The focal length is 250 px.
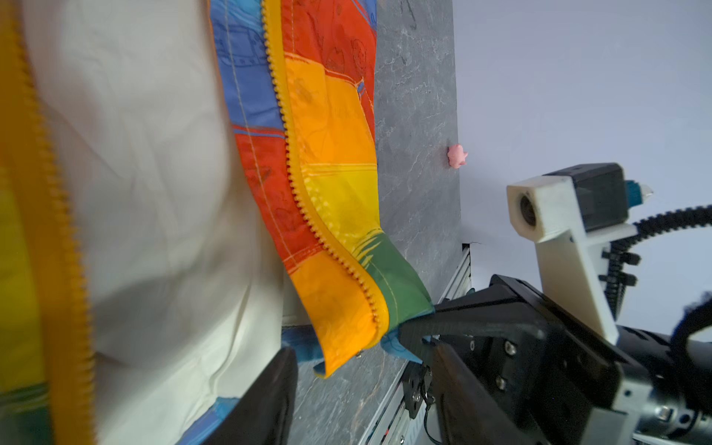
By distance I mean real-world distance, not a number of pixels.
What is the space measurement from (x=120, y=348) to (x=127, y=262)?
0.028m

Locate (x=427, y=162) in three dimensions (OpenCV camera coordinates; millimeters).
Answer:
(102, -81, 384)

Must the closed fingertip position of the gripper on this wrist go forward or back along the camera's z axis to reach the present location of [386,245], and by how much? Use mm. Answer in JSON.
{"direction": "forward", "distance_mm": 55}

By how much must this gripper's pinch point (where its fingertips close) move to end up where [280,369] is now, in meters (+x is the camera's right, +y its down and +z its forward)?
(-0.022, -0.010, -0.022)

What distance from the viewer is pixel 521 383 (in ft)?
0.449

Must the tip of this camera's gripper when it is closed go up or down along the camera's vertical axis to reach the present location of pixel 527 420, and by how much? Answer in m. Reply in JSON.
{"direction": "down", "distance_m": 0.054}

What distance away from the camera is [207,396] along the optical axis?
119mm

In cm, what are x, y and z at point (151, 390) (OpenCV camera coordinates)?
(-8.1, 6.2, 9.7)

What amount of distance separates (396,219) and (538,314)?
178 mm

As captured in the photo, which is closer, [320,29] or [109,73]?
[109,73]

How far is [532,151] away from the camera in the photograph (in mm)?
519

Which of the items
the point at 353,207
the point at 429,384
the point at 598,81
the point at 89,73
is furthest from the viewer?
the point at 598,81

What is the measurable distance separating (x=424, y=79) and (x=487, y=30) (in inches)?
10.48

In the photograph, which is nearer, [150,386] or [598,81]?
[150,386]

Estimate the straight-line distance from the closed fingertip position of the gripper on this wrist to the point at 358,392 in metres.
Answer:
0.182

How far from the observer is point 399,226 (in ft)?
1.020

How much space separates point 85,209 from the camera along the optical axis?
7.4 centimetres

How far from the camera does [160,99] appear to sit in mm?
89

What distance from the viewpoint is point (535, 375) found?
0.444 feet

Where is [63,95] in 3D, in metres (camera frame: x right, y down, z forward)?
(-0.083, -0.032, 0.070)

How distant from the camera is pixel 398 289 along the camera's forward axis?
135 millimetres

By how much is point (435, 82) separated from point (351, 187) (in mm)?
333

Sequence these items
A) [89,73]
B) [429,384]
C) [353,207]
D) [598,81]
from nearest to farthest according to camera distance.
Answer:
[89,73] → [353,207] → [429,384] → [598,81]

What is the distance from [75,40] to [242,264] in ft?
0.286

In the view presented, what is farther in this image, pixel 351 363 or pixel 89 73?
pixel 351 363

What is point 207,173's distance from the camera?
10.4cm

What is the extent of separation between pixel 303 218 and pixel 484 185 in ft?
1.822
